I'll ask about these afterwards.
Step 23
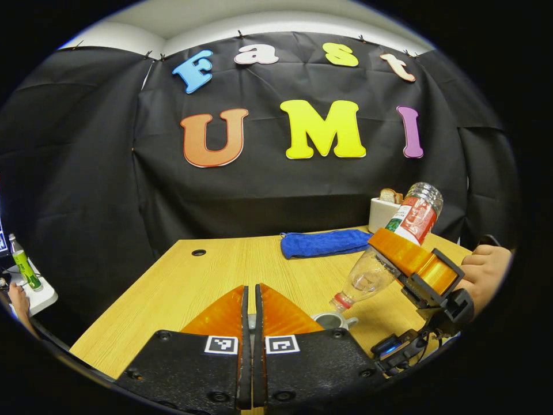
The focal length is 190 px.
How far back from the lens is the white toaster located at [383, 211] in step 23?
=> 60.7 cm
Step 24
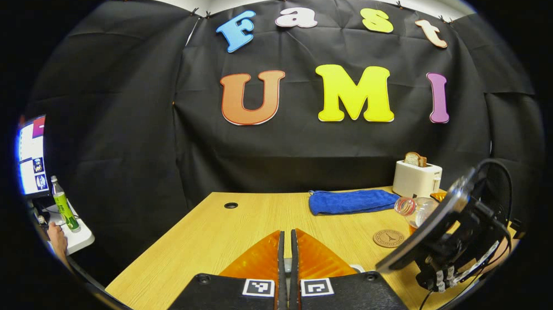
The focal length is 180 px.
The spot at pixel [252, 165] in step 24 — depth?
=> 75.4 cm
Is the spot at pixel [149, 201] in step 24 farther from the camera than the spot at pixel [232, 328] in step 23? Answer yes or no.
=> yes
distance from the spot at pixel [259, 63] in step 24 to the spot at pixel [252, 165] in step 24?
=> 56.1 cm
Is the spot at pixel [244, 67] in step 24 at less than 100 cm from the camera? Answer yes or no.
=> yes
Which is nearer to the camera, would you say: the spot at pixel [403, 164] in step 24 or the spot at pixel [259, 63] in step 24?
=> the spot at pixel [403, 164] in step 24
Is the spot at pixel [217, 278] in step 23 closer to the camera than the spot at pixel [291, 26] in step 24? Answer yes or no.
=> yes
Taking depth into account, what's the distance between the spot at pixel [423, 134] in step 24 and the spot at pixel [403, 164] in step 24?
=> 23.1 cm
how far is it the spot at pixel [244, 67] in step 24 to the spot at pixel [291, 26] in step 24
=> 37.8 cm
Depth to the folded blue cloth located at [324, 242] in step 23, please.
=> 57.9 cm
